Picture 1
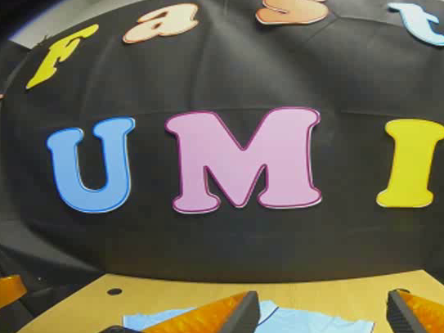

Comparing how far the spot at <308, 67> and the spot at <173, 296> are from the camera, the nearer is the spot at <308, 67>.
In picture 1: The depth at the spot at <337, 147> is 518 millimeters.
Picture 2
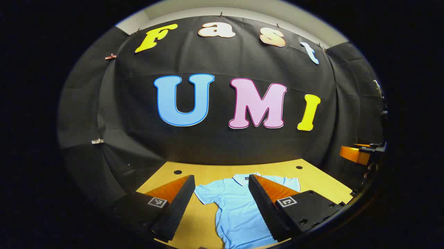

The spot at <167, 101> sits 534 millimeters from the camera.
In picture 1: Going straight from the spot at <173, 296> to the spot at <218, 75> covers 670 millimeters.
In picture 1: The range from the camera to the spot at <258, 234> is 600 millimeters.
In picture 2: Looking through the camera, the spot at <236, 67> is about 523 millimeters away.
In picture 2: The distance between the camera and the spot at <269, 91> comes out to 567 millimeters.
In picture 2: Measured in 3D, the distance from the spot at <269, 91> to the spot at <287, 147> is 457 millimeters.
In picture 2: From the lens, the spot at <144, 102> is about 521 millimeters away.
